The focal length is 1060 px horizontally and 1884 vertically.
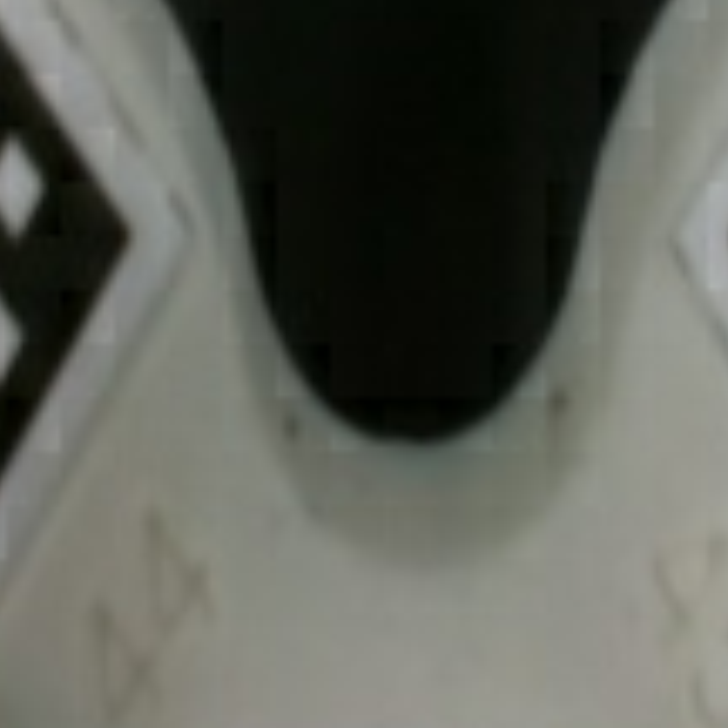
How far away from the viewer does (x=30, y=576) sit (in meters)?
0.067

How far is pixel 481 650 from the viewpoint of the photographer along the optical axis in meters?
0.070

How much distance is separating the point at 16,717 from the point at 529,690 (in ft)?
0.108

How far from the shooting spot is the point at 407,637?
69 mm

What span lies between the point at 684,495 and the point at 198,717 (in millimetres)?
32

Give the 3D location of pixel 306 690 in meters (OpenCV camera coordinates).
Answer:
(-0.004, 0.012, 0.069)

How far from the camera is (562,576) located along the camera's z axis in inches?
2.72

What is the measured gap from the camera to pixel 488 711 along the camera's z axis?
0.070 meters

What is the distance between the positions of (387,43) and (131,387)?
0.050m

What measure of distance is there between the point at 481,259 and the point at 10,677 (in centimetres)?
5.9

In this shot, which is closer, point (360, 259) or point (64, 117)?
point (64, 117)

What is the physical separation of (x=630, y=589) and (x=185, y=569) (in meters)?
0.029

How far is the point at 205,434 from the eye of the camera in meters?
0.066

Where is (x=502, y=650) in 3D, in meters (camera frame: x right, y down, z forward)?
(0.009, 0.010, 0.070)

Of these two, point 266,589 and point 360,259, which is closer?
point 266,589

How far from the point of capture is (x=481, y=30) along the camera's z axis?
0.107 metres

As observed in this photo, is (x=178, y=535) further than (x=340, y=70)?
No

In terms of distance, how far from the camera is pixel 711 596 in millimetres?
70

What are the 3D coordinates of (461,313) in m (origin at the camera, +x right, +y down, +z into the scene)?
(0.010, -0.003, 0.112)

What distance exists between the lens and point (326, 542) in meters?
0.068
